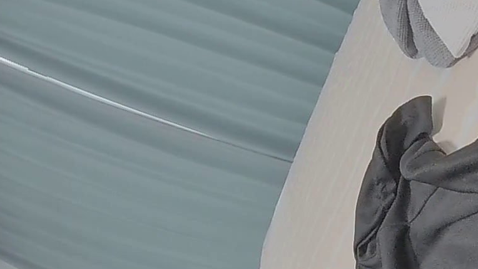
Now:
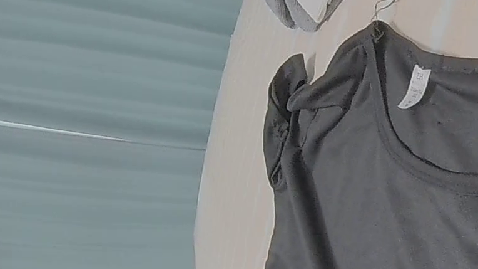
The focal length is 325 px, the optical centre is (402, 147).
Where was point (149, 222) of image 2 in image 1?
[222, 219]
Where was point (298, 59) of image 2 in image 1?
[423, 102]
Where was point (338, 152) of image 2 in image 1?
[473, 262]
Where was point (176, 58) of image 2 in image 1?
[276, 66]
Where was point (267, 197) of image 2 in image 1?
[349, 260]
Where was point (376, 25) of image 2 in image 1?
out of view
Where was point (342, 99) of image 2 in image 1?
out of view
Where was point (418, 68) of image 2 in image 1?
out of view
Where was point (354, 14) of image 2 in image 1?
out of view
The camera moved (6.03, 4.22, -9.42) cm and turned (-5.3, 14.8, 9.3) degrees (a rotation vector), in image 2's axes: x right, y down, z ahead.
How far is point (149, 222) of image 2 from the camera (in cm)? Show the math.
Same point in image 1: (222, 219)
Lens distortion: too large to triangulate
Depth by eye ≈ 154.0 cm
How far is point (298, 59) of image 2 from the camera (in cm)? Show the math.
Same point in image 1: (423, 102)
Lens distortion: too large to triangulate
Depth by eye ≈ 36.1 cm
